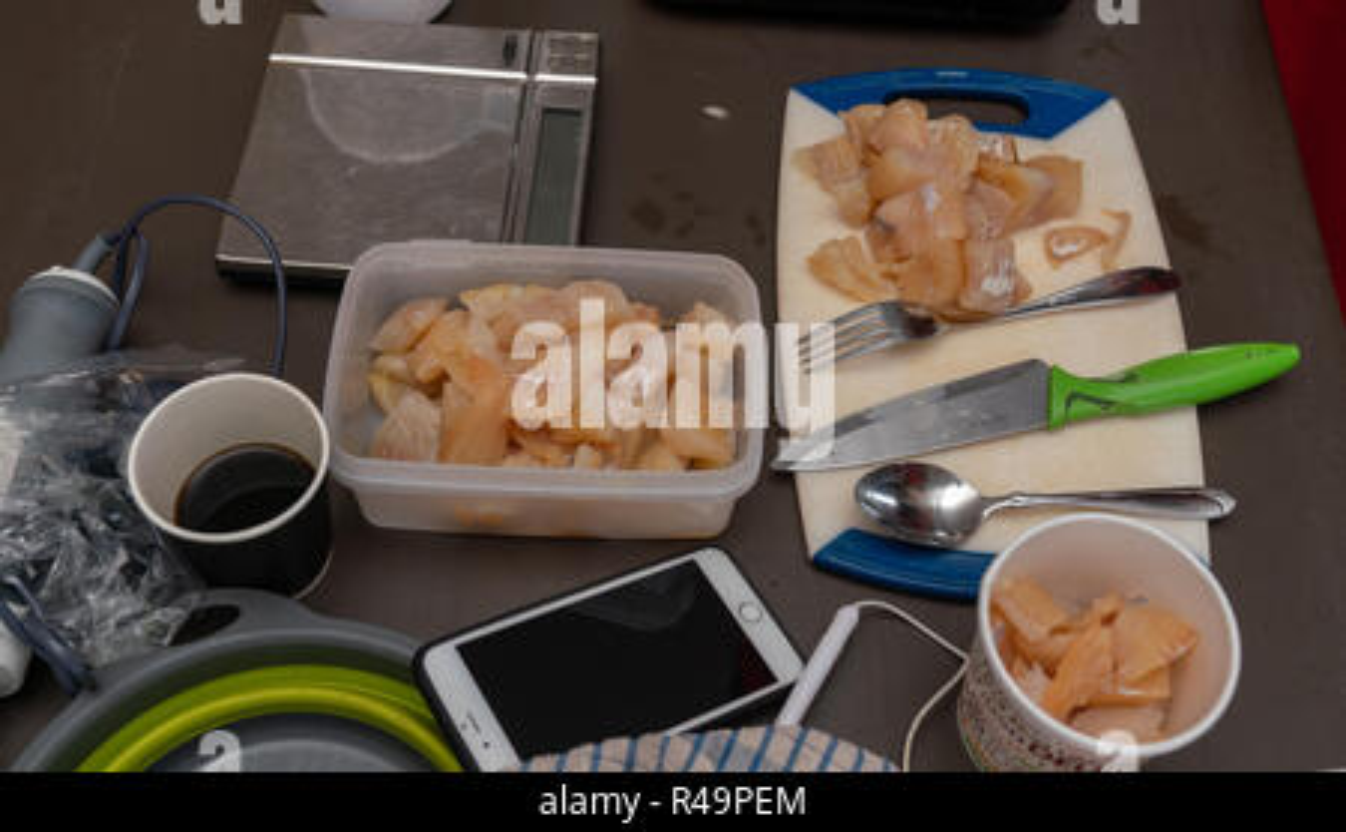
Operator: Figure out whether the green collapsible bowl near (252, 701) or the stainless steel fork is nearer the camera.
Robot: The green collapsible bowl.
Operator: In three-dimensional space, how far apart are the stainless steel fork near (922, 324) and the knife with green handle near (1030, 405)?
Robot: About 2.6 inches.
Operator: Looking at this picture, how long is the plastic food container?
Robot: About 7.8 inches.
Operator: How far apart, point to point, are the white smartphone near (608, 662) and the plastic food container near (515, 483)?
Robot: About 3.4 inches.
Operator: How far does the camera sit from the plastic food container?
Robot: About 29.3 inches.
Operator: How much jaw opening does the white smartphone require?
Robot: About 2.5 inches.
